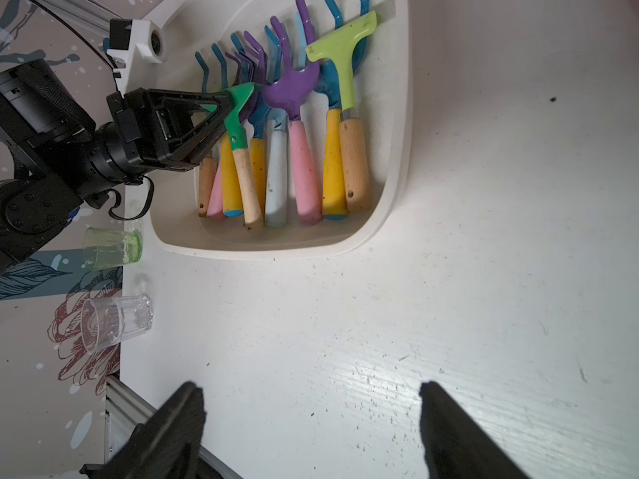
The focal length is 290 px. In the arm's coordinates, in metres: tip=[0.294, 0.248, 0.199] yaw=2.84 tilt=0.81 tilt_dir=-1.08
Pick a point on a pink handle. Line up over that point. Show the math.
Pink handle: at (307, 190)
Going straight down, the gripper lands at: (444, 307)
Gap right in the image ≈ -0.123 m
Gap up in the image ≈ 0.101 m
Image right, in the arm's axes = (cos(yaw), sin(yaw)) = (cos(2.84), sin(2.84)) = (-0.955, 0.297)
Image up, in the arm's axes = (-sin(yaw), cos(yaw)) = (-0.297, -0.955)
Move = gap right * image right + gap up * image up = -0.123 * (-0.955, 0.297) + 0.101 * (-0.297, -0.955) = (0.087, -0.133) m
Target = tip + move = (0.294, 0.248) + (0.087, -0.133) = (0.381, 0.115) m
Distance to move = sqrt(0.087^2 + (-0.133)^2) = 0.159 m
Already lined up (within 0.02 m)? 0.159 >= 0.02, so no
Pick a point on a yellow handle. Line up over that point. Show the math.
Yellow handle: at (336, 212)
Going straight down, the gripper lands at: (444, 307)
Gap right in the image ≈ -0.090 m
Gap up in the image ≈ 0.079 m
Image right, in the arm's axes = (cos(yaw), sin(yaw)) = (cos(2.84), sin(2.84)) = (-0.955, 0.297)
Image up, in the arm's axes = (-sin(yaw), cos(yaw)) = (-0.297, -0.955)
Move = gap right * image right + gap up * image up = -0.090 * (-0.955, 0.297) + 0.079 * (-0.297, -0.955) = (0.062, -0.102) m
Target = tip + move = (0.294, 0.248) + (0.062, -0.102) = (0.356, 0.146) m
Distance to move = sqrt(0.062^2 + (-0.102)^2) = 0.119 m
Already lined up (within 0.02 m)? 0.119 >= 0.02, so no
